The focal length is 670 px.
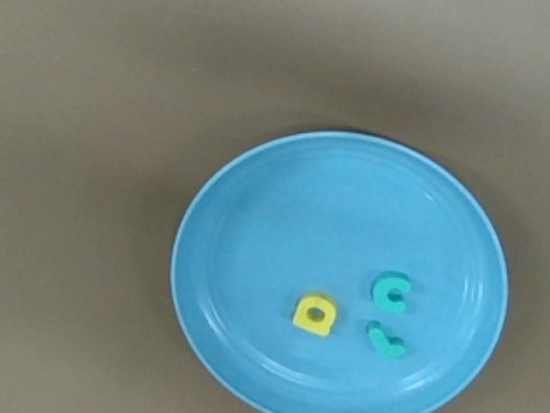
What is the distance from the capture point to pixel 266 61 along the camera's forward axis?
37.8 centimetres

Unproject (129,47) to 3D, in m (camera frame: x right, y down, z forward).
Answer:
(-0.085, -0.092, 0.387)

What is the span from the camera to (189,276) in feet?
1.37

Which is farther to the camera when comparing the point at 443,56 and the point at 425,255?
the point at 425,255

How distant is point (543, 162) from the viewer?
0.38m

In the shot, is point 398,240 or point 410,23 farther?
point 398,240

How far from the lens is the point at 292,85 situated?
381 mm

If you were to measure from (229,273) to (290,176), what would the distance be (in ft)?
0.25

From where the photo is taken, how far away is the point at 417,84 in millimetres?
370

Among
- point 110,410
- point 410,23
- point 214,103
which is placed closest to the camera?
point 410,23

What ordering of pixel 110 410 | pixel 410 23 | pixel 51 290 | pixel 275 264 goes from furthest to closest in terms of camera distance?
pixel 110 410, pixel 51 290, pixel 275 264, pixel 410 23

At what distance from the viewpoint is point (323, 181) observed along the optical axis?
0.40 m

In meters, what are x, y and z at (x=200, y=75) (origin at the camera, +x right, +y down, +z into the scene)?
(-0.043, -0.076, 0.387)

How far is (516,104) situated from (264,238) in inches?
6.44

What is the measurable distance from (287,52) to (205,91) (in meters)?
0.05

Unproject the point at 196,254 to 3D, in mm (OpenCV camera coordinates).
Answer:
(-48, 29, 415)

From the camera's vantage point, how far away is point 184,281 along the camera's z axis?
0.42m

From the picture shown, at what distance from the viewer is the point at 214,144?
0.40 meters

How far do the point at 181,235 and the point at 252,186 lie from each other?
51 millimetres

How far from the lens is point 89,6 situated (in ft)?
1.25

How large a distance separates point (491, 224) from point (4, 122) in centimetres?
29.8

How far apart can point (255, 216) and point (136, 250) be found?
0.283ft

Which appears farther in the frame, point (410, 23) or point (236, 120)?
point (236, 120)
